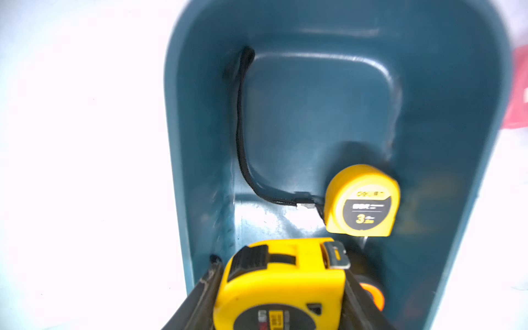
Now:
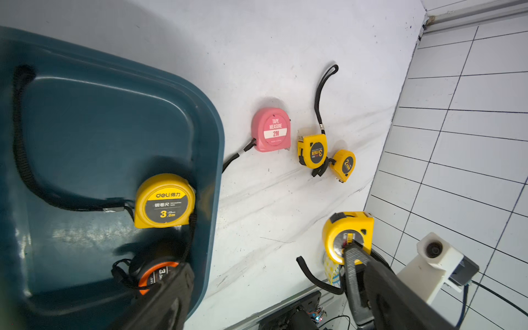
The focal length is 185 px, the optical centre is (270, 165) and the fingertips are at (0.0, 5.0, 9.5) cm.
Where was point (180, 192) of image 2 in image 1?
[384, 191]
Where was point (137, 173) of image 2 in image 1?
[325, 164]
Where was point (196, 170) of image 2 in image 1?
[400, 160]
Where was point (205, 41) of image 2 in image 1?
out of view
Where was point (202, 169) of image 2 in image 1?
[418, 157]
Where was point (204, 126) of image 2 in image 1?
[434, 87]
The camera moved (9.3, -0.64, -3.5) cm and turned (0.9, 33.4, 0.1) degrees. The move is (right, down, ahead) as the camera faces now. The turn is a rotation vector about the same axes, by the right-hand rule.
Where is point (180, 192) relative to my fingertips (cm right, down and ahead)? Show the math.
Match in image 1: (384, 191)
Lens distortion: small
With the camera's turn undone = (384, 191) rotated by (-0.9, -33.4, -0.1) degrees = (264, 190)
Shift in x = 264 - 180 = 84 px
Pixels from centre = 264 - 270 = -6 px
Depth = (focal length × move right - pixels from centre × move ahead) / shift = (185 × 9.3 - (-6) × (-3.5)) / 84 = (1720.5 - 21) / 84 = 1699.5 / 84 = 20.2 cm
Right of the camera ≈ -9.8 cm
Down from the camera ≈ 2.8 cm
From the fingertips = (right, down, depth) - fingertips = (-9.8, 2.8, 20.2) - (0.0, 5.0, 9.5) = (-9.8, -2.2, 10.7) cm
Between the fingers? no
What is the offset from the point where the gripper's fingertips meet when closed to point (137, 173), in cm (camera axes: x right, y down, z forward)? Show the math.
Match in image 1: (325, 164)
Lens distortion: small
With the camera's turn undone = (325, 164) rotated by (-0.9, -33.4, -0.1) degrees = (214, 167)
Shift in x = 214 - 137 = 77 px
Pixels from centre = 214 - 270 = -56 px
Depth = (focal length × move right - pixels from centre × move ahead) / shift = (185 × 9.3 - (-56) × (-3.5)) / 77 = (1720.5 - 196) / 77 = 1524.5 / 77 = 19.8 cm
Right of the camera = (x - centre x) × depth / focal length = (137 - 270) × 19.8 / 185 = -14.2 cm
Down from the camera = (y - centre y) × depth / focal length = (173 - 165) × 19.8 / 185 = 0.9 cm
From the fingertips = (right, down, depth) - fingertips = (-14.2, 0.9, 19.8) - (0.0, 5.0, 9.5) = (-14.2, -4.1, 10.3) cm
Between the fingers? no
